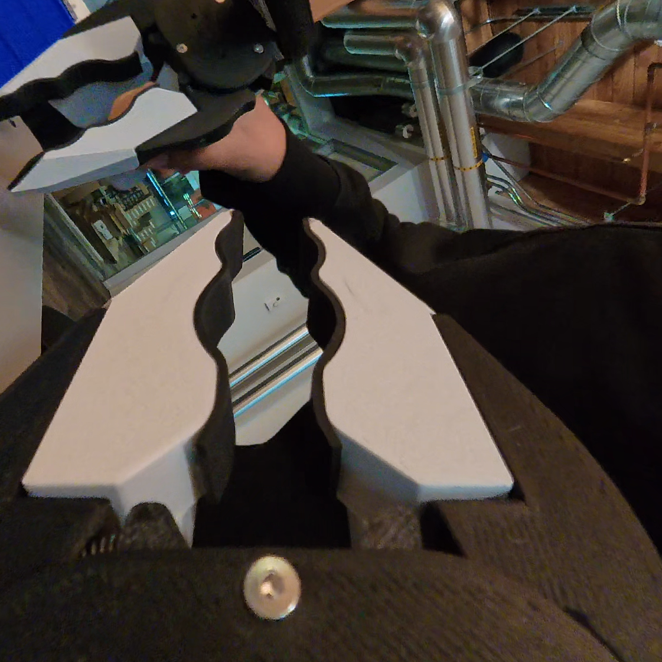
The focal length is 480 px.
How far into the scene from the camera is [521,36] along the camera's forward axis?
3075 millimetres

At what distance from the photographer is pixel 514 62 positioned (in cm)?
309.9

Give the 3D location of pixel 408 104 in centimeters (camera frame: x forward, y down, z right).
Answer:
(343.6, -171.0, 56.5)

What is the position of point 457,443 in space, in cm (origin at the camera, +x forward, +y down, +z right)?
(7.5, 1.6, 1.8)

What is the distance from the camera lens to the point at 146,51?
24.3 cm

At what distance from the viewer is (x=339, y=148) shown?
4.17 m

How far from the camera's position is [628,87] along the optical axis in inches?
108.19

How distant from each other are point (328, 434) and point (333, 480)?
0.039 ft

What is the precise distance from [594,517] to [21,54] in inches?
17.13

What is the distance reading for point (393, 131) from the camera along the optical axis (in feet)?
12.47

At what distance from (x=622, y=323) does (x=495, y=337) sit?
0.07 metres

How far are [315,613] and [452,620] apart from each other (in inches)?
0.54

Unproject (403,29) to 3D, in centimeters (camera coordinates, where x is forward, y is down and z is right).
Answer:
(269.1, -182.1, 42.3)

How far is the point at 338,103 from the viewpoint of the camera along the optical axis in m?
4.39

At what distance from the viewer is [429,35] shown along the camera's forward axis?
2.42 metres

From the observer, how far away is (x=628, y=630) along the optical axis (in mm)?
60

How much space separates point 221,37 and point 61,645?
10.77 inches

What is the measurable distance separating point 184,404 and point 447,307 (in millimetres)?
281
